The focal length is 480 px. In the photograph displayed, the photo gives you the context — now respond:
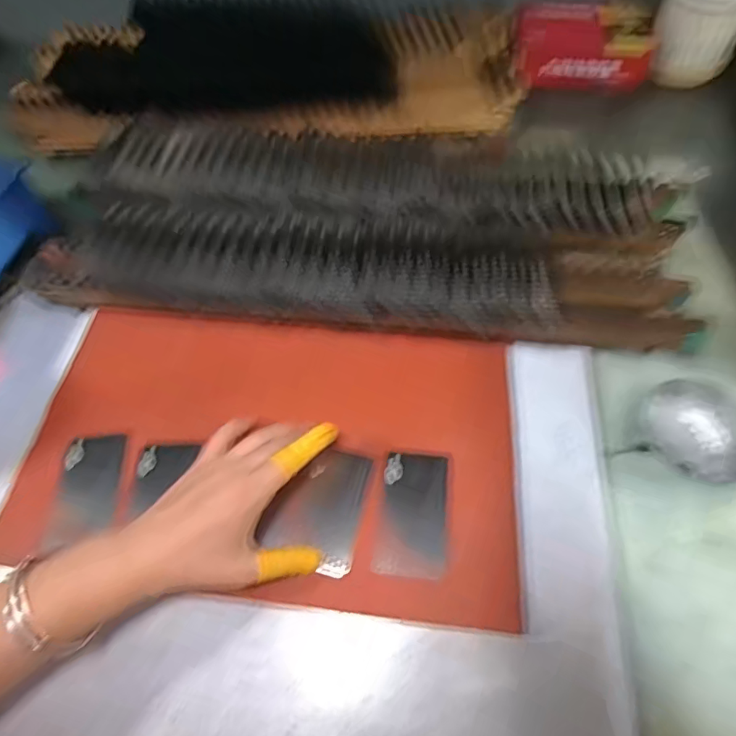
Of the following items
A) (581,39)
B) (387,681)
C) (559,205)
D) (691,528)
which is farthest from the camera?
(581,39)

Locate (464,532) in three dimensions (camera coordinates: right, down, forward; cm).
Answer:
(7.0, 11.9, 34.6)

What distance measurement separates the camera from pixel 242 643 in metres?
0.321

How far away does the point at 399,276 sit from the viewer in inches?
14.31

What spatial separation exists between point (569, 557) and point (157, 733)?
292 mm

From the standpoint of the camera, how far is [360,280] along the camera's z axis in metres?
0.367

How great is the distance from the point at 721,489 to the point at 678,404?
0.069 meters

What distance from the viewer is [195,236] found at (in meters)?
0.397

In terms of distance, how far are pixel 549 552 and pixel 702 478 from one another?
0.135 meters

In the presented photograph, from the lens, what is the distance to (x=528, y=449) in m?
0.375

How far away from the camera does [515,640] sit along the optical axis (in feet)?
1.023

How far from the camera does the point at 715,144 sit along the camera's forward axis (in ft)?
2.134

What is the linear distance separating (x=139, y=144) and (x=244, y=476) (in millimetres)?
361

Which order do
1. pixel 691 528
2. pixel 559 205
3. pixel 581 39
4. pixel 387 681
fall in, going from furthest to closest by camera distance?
1. pixel 581 39
2. pixel 559 205
3. pixel 691 528
4. pixel 387 681

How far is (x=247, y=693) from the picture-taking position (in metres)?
0.308

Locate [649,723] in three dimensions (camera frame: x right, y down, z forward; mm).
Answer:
(169, 214, 288)

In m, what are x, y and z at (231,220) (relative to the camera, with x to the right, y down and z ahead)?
(-0.116, -0.126, 0.409)

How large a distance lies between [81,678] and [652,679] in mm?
368

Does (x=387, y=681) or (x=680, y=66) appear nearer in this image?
(x=387, y=681)

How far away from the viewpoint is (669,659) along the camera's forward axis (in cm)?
30.4

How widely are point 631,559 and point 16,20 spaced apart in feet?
4.392

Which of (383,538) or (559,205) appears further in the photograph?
(559,205)

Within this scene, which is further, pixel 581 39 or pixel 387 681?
pixel 581 39
